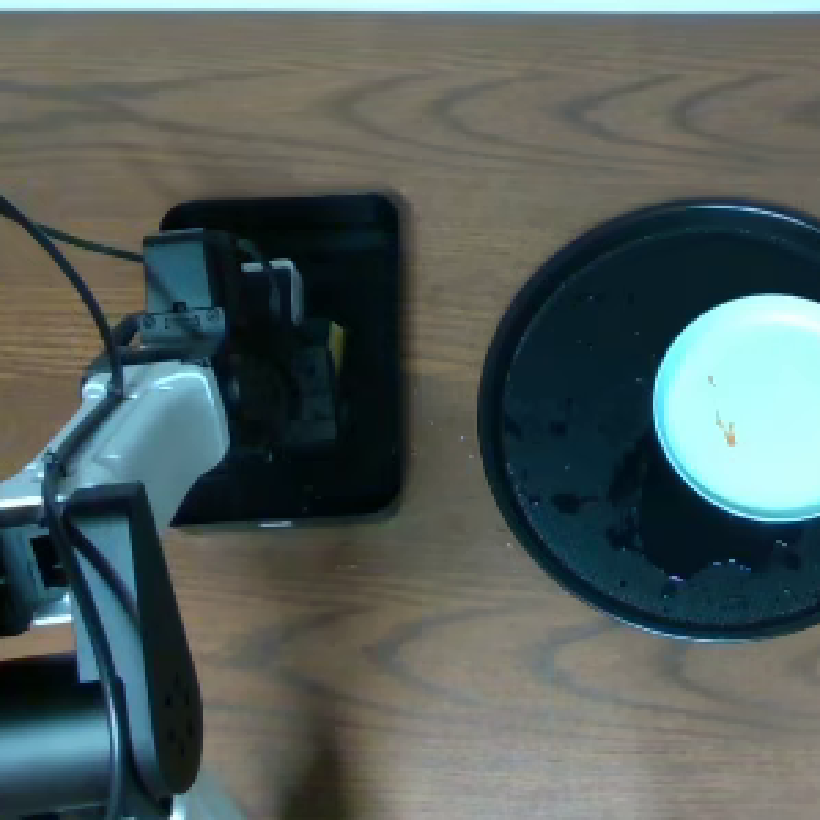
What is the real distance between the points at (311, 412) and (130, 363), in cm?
19.6
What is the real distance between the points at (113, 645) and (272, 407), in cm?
35.6
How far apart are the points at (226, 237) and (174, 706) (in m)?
0.361
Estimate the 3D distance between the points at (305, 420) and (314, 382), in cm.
2.7
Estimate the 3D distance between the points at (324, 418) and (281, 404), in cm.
3.7
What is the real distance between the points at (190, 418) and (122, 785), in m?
0.216
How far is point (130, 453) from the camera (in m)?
0.553
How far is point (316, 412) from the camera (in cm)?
85.8
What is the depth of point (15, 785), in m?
0.475
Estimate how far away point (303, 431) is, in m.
0.860
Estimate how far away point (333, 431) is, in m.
0.862
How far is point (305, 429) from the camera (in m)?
0.859
